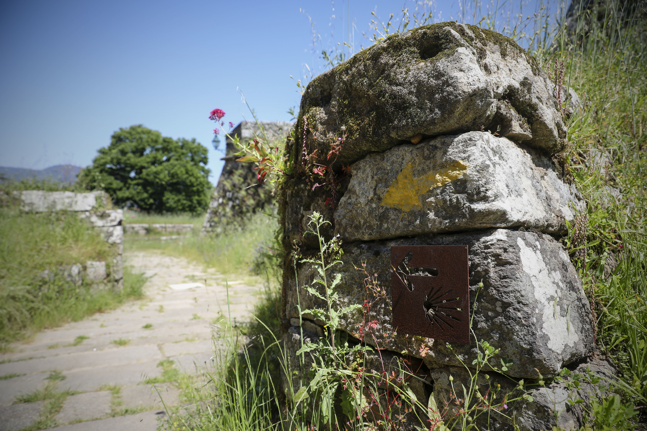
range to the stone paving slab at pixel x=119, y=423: 6.5 feet
